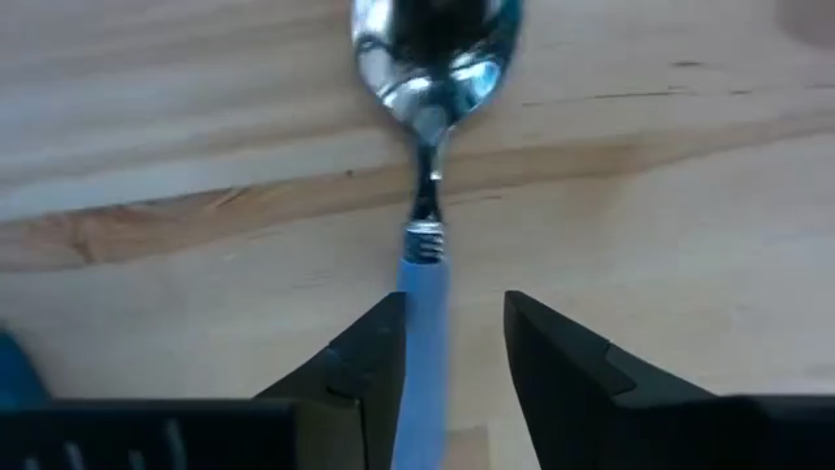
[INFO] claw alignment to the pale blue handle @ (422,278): Left: 1.0 centimeters, then up: 0.6 centimeters
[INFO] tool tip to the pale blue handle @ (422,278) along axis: 0.7 centimeters
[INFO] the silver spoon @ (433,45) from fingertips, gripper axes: Left: 0.7 centimeters, then up: 6.4 centimeters, then forward: 0.5 centimeters
